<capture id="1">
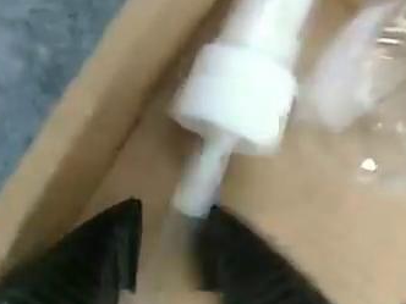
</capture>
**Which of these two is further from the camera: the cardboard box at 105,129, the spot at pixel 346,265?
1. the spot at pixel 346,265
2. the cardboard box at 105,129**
1

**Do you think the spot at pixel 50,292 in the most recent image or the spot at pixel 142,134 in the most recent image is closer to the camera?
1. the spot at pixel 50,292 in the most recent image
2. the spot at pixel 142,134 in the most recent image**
1

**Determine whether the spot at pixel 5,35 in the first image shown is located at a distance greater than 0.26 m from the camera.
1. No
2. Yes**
1

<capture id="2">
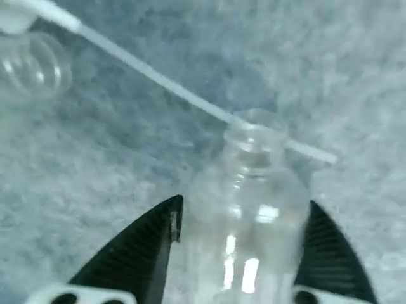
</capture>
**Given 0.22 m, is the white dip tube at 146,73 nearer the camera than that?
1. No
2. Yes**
2

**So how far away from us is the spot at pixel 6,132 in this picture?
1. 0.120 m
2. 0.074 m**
1

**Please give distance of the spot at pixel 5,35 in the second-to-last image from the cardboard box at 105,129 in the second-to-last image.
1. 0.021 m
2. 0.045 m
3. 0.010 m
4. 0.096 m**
2

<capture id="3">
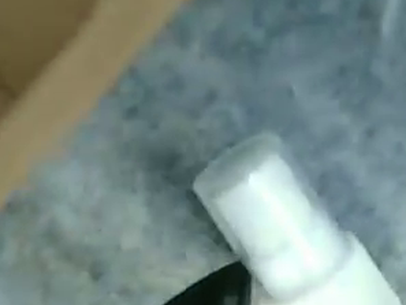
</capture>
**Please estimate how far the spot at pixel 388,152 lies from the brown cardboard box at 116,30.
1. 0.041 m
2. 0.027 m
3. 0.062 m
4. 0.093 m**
3

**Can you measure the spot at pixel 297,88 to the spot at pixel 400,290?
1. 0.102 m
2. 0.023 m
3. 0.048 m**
3

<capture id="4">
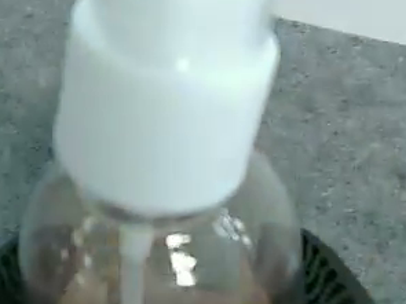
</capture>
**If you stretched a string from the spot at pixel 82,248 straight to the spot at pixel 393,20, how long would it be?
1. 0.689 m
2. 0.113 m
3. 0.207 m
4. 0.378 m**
3

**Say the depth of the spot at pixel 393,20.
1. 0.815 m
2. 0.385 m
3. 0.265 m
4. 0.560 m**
3

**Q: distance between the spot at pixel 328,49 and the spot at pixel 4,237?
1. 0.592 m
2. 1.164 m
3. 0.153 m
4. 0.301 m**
3

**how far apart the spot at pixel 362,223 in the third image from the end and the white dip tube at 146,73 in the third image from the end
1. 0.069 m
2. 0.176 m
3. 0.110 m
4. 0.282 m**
3

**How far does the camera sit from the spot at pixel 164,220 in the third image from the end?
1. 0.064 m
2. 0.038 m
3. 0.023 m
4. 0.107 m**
4

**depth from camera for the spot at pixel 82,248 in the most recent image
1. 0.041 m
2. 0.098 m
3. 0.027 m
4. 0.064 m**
2

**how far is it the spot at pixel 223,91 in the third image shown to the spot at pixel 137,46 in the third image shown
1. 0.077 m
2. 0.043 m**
2

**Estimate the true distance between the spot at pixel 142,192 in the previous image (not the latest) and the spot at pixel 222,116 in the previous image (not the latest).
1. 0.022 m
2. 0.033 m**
1

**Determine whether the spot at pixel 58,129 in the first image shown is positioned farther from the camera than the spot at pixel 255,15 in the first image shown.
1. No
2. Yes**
1

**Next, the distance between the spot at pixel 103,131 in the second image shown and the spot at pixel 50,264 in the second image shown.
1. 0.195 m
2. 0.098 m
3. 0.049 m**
2

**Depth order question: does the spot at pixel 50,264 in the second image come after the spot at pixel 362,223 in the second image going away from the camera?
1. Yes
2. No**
1

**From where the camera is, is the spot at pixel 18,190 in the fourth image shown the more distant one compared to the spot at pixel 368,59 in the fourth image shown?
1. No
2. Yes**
1

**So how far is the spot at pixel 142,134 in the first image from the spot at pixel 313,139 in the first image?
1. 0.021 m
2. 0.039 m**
2

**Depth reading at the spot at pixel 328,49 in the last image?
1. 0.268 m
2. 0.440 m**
1

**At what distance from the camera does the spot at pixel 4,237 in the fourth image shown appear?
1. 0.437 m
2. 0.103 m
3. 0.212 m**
3

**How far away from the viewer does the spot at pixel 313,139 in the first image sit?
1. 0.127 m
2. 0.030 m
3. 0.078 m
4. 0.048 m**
1

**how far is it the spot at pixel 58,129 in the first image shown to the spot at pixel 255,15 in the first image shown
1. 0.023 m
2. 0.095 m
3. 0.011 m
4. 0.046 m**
4

